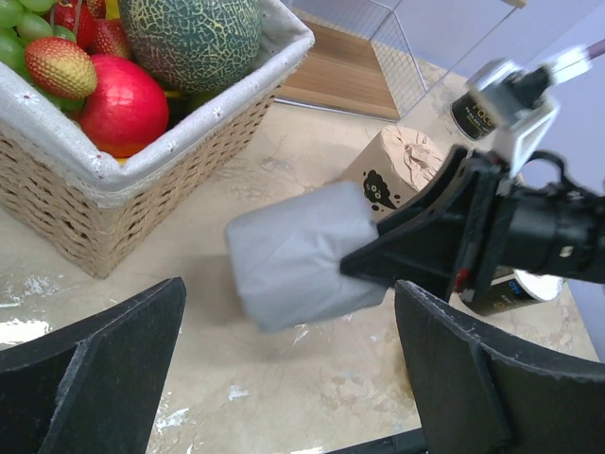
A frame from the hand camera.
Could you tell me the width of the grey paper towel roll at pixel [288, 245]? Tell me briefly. My estimate is 4.3 inches.
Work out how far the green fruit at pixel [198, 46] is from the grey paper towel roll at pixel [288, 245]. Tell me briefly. About 6.5 inches, straight-line.
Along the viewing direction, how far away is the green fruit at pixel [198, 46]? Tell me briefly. I'd say 10.9 inches.
